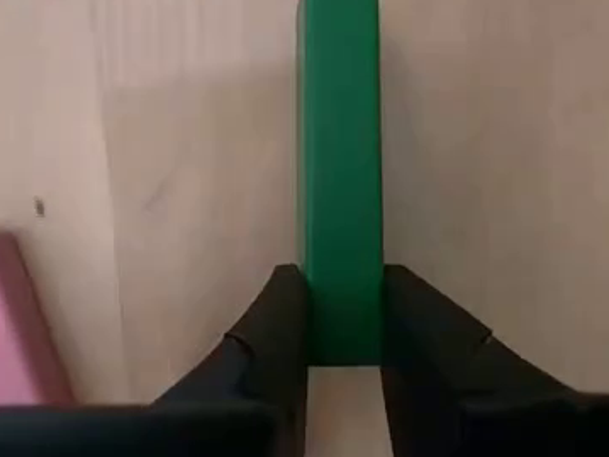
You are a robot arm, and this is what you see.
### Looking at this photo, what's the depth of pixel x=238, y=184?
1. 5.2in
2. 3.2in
1

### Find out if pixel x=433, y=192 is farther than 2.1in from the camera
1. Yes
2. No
1

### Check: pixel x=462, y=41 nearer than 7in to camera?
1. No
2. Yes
2

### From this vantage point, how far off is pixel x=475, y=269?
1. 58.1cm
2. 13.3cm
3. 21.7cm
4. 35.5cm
2

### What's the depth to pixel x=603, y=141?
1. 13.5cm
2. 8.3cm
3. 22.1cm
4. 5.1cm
1

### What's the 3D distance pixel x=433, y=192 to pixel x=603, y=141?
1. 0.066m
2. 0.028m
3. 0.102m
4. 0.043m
4

